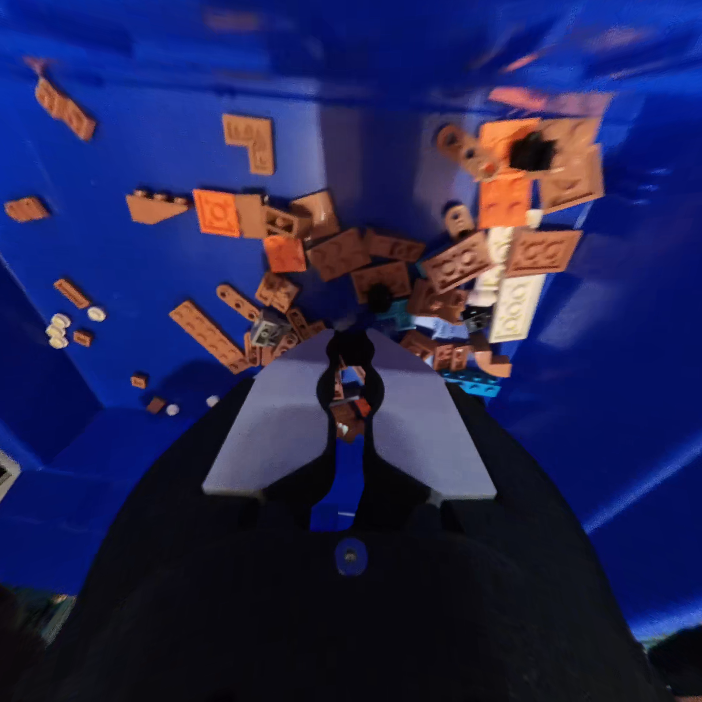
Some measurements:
### What's the camera's distance to the spot at (594, 218)?
Roughly 10.4 centimetres.

### Who's farther from the camera here, the spot at (5, 211) or the spot at (310, 629)?
The spot at (5, 211).

### Which of the spot at (295, 216) and the spot at (350, 492) is at the front, depth-wise?
The spot at (295, 216).

### distance from camera to the spot at (641, 369)?
Roughly 8.6 centimetres.

### How far would I have to move to get from the spot at (295, 216) to the spot at (641, 369) in a straight line?
Roughly 12.0 centimetres.

